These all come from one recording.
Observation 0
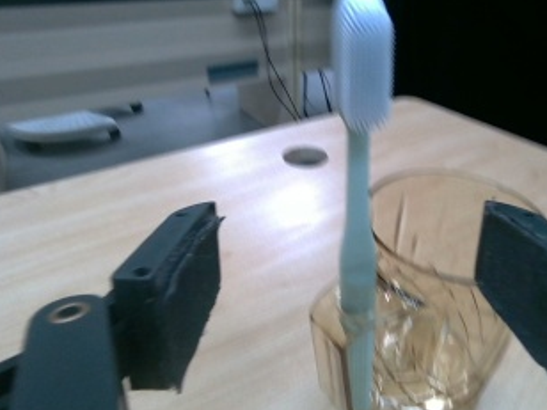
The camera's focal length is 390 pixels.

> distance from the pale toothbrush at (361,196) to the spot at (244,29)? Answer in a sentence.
It's about 153.0 centimetres.
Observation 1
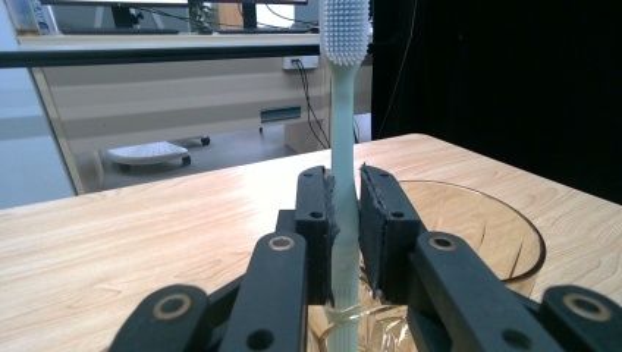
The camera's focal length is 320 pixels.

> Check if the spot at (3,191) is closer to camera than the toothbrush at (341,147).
no
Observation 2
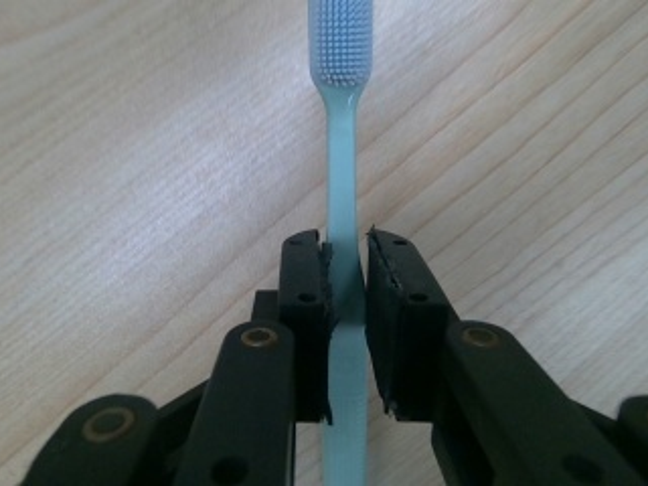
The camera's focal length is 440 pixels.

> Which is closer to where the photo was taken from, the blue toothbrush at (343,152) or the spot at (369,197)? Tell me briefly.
The blue toothbrush at (343,152).
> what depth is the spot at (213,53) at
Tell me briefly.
Roughly 13.3 centimetres.
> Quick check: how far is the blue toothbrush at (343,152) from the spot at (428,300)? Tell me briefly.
About 3.8 centimetres, straight-line.
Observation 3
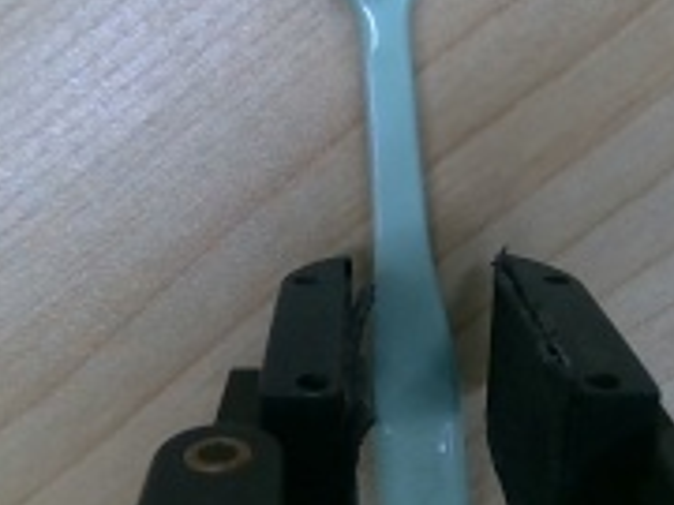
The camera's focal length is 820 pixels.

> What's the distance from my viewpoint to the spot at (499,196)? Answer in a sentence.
Its depth is about 10.9 centimetres.
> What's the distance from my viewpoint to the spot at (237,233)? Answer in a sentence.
That's 11.1 centimetres.
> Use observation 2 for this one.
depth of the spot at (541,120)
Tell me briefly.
13.6 centimetres.
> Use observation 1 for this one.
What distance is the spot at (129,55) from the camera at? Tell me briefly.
Estimated at 95.9 centimetres.
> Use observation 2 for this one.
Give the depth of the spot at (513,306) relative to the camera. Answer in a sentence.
It's 14.2 centimetres away.
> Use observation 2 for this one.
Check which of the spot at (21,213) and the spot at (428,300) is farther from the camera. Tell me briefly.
Probably the spot at (21,213).
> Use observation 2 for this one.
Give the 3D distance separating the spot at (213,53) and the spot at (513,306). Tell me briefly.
Around 12.2 centimetres, point to point.
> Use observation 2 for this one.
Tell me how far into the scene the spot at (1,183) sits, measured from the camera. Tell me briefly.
About 13.6 centimetres from the camera.
